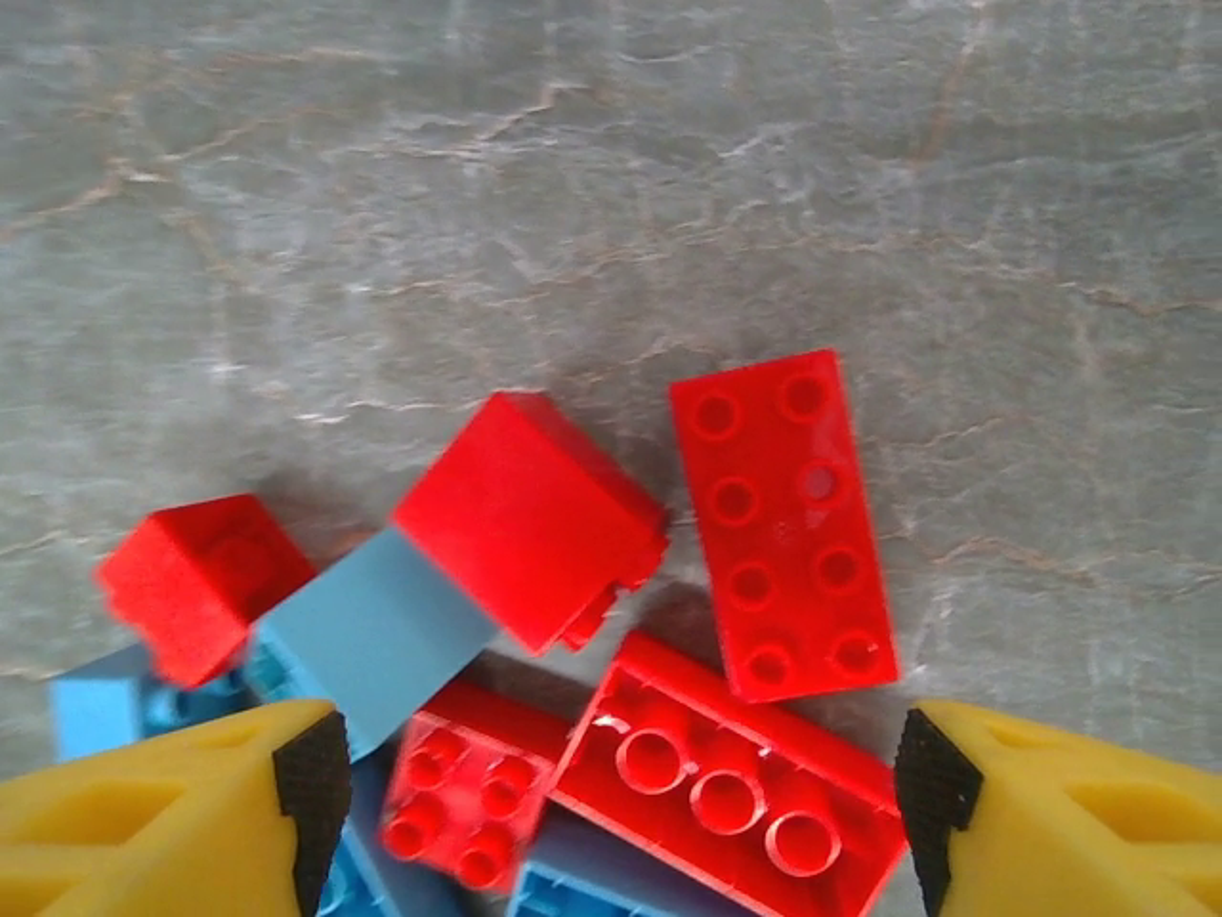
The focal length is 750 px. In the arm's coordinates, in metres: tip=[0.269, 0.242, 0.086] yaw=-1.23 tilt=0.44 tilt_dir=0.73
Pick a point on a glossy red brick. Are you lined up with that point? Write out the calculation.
Glossy red brick: at (527, 516)
Going straight down, the gripper lands at: (678, 597)
Gap right in the image ~ -0.024 m
Gap up in the image ~ 0.021 m
Image right, in the arm's axes = (cos(yaw), sin(yaw)) = (cos(-1.23), sin(-1.23)) = (0.334, -0.942)
Image up, in the arm's axes = (-sin(yaw), cos(yaw)) = (0.942, 0.334)
Move = gap right * image right + gap up * image up = -0.024 * (0.334, -0.942) + 0.021 * (0.942, 0.334) = (0.012, 0.030) m
Target = tip + move = (0.269, 0.242) + (0.012, 0.030) = (0.281, 0.272) m
Length of the move = sqrt(0.012**2 + 0.030**2) = 0.032 m
Lined up (within 0.02 m)? 0.032 >= 0.02, so no
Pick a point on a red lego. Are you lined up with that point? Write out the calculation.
Red lego: at (736, 791)
Going straight down, the gripper lands at: (678, 597)
Gap right in the image ~ 0.013 m
Gap up in the image ~ -0.034 m
Image right, in the arm's axes = (cos(yaw), sin(yaw)) = (cos(-1.23), sin(-1.23)) = (0.334, -0.942)
Image up, in the arm's axes = (-sin(yaw), cos(yaw)) = (0.942, 0.334)
Move = gap right * image right + gap up * image up = 0.013 * (0.334, -0.942) + (-0.034) * (0.942, 0.334) = (-0.028, -0.024) m
Target = tip + move = (0.269, 0.242) + (-0.028, -0.024) = (0.241, 0.218) m
Length of the move = sqrt((-0.028)**2 + (-0.024)**2) = 0.037 m
Lined up (within 0.02 m)? 0.037 >= 0.02, so no
